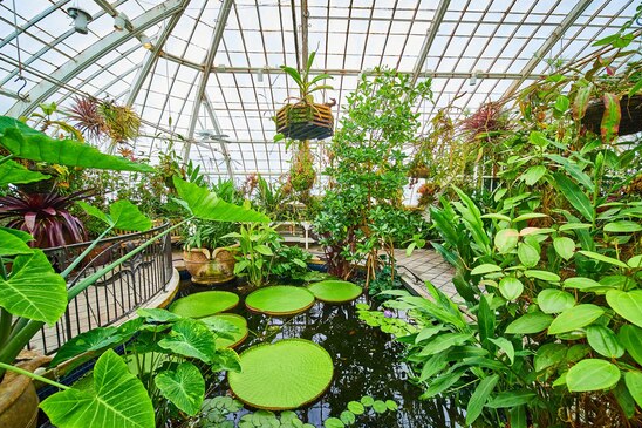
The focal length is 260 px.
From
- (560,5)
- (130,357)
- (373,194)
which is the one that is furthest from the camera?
(560,5)

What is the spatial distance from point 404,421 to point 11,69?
1069cm

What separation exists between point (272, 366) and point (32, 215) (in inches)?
98.8

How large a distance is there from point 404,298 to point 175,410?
1277mm

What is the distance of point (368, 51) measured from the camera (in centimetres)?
973

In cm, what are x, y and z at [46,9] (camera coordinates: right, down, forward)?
(-608, -449, 600)

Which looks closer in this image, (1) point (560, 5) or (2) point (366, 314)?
(2) point (366, 314)

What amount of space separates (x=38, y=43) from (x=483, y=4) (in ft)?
39.9

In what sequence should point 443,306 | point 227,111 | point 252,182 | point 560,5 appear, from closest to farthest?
point 443,306, point 252,182, point 560,5, point 227,111

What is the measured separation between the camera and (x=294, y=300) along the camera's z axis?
2.84 m

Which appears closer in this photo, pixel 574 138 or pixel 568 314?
pixel 568 314

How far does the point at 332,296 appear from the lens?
2.96 metres

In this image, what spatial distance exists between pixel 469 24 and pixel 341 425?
11.6m

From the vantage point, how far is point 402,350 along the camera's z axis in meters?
2.08

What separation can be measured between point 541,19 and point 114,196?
1372 cm

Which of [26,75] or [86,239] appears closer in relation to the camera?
[86,239]

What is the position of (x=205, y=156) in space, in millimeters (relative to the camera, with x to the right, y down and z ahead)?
(-6328, -3101, 14569)

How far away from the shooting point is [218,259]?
350cm

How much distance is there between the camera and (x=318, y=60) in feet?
32.5

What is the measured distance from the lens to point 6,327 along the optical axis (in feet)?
3.04

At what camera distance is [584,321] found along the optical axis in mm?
627

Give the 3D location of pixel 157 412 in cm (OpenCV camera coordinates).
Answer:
(-79, 96, 123)

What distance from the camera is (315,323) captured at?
8.38 feet
